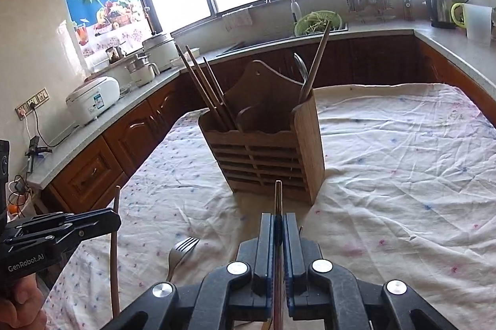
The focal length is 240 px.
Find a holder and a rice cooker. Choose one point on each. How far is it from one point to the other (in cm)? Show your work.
Holder: at (270, 155), depth ~ 30.2 cm
Rice cooker: at (92, 100), depth ~ 105.8 cm
Difference across the image ~ 106.8 cm
Depth difference = 105.8 - 30.2 = 75.6 cm
Total distance = sqrt(difference across the image**2 + depth difference**2) = sqrt(106.8**2 + 75.6**2) = 130.8 cm
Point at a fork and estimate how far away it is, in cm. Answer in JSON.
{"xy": [182, 250], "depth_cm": 30.0}
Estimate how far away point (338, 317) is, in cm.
5.6
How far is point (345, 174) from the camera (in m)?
0.359
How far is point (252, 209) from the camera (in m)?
0.347
